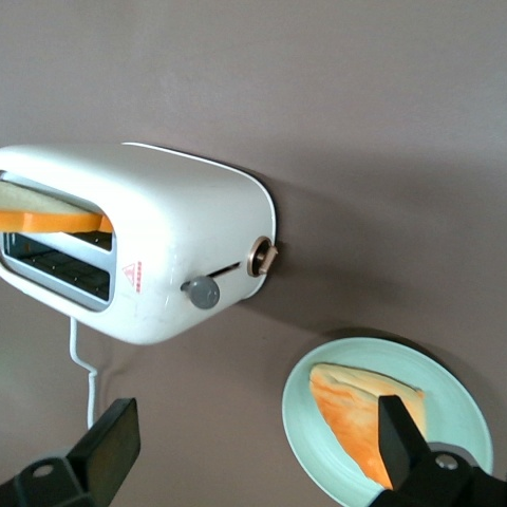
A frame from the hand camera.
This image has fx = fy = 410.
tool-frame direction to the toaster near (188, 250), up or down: up
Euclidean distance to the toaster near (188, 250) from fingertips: 6.0 in
